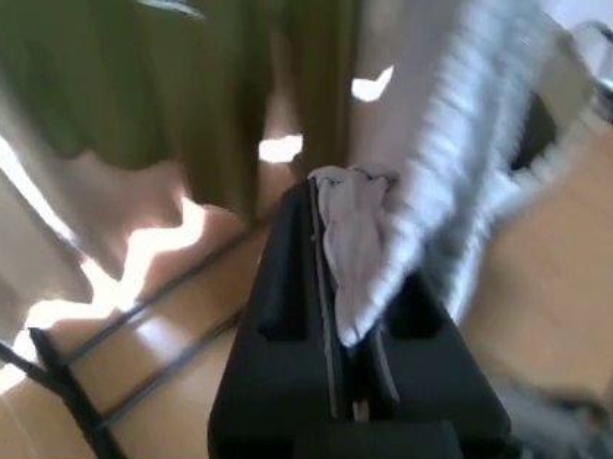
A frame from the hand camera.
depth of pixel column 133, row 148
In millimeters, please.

722 millimeters

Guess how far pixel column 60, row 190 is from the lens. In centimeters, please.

81.4 centimeters

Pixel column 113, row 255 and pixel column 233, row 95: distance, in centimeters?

61.2 centimeters

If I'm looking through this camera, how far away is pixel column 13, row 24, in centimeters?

56.8 centimeters

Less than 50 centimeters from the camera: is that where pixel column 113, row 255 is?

no

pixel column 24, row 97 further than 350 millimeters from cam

yes

